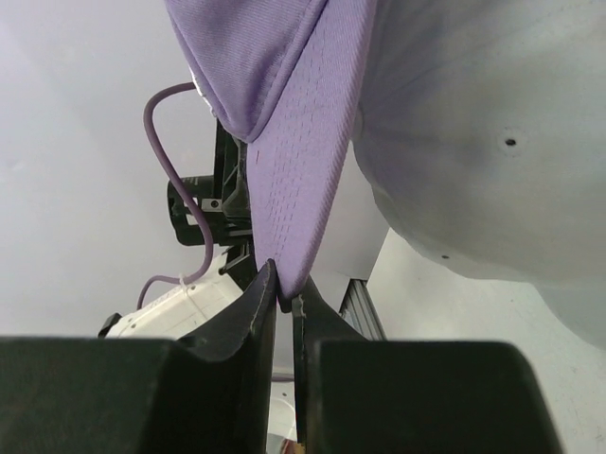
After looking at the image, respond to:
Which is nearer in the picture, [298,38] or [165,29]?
[298,38]

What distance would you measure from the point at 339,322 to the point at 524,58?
9.1cm

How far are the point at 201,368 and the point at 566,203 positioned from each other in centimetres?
12.2

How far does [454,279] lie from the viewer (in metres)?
0.48

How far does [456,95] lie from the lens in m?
0.12

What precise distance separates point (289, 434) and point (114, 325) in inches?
10.84

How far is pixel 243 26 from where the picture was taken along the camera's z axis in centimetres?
14.4

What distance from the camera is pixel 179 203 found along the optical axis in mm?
369

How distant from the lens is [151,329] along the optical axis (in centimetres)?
42.4

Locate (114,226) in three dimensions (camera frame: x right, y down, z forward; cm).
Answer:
(-37.0, -1.2, 72.1)

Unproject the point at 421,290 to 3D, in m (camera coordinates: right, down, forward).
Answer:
(0.178, 0.087, 0.555)

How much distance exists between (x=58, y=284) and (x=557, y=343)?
875 mm

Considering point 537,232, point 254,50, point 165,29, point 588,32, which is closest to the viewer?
point 588,32

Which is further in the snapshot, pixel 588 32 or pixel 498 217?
pixel 498 217

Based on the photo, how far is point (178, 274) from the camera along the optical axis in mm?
789

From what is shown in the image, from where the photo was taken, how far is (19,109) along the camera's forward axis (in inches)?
23.58

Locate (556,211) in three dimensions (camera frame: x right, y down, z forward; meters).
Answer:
(0.082, -0.007, 0.119)

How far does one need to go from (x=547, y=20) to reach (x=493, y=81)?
0.062 ft

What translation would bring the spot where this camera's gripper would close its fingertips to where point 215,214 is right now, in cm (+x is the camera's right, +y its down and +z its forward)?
(-8.2, -3.5, 22.2)

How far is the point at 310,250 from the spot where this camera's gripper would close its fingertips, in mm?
37

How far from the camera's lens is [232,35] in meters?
0.15

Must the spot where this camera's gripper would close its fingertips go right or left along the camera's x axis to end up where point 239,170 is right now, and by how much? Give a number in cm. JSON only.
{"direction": "left", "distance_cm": 3.8}

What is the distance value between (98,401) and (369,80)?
0.15 meters

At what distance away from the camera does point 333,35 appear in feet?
0.37

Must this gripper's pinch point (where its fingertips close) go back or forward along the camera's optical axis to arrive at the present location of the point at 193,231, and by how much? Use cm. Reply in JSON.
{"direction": "forward", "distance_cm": 23.6}

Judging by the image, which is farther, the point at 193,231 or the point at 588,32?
the point at 193,231

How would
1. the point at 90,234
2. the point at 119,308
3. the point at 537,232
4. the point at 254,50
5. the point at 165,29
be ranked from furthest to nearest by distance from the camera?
the point at 119,308 > the point at 90,234 > the point at 165,29 > the point at 254,50 > the point at 537,232
